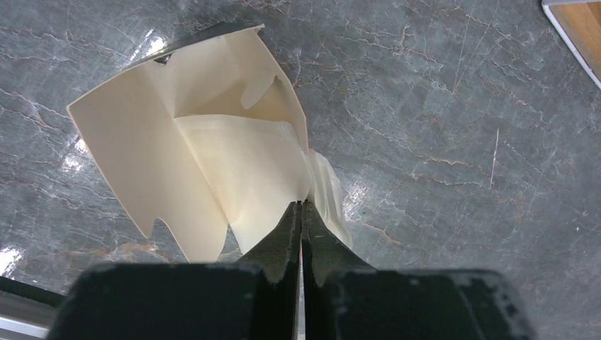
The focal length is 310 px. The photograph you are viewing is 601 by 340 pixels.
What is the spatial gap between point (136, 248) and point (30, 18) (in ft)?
0.510

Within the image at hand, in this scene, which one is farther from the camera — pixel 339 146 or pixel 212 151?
pixel 339 146

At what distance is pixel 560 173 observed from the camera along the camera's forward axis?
36.3 centimetres

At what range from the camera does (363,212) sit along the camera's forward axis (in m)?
0.286

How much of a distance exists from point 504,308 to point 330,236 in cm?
7.0

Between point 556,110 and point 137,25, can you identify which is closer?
point 137,25

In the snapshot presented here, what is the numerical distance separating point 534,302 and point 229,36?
0.563 meters

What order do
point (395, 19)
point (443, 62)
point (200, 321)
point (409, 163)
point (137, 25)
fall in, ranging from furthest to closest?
point (409, 163), point (443, 62), point (395, 19), point (137, 25), point (200, 321)

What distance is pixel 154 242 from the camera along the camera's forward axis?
0.756 feet

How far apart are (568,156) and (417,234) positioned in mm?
213

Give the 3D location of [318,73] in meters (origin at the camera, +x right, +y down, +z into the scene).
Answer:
(0.010, -0.071, 0.223)

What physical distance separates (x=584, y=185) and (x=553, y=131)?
12.4 centimetres

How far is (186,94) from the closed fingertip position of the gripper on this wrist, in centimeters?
11.1

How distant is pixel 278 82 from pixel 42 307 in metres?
0.241

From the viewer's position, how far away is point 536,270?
0.431 metres

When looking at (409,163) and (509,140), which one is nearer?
(409,163)

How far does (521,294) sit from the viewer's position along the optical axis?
442mm

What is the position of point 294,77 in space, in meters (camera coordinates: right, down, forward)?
(-0.008, -0.067, 0.219)

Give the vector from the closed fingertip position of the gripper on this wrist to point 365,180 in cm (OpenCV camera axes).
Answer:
(5.5, -0.9, 12.4)

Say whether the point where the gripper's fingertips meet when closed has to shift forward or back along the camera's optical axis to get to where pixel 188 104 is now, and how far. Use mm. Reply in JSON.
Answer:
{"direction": "forward", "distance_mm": 49}

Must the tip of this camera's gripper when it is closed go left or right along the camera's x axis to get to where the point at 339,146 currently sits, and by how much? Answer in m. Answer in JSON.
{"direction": "right", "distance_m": 0.030}

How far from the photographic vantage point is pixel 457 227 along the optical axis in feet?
1.112

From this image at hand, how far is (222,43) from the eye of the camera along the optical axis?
0.631 feet

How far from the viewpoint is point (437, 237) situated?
0.334 metres

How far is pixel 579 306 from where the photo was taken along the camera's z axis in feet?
1.711

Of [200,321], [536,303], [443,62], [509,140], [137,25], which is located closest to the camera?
[200,321]

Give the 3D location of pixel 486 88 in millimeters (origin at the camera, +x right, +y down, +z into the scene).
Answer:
(166, -75, 279)
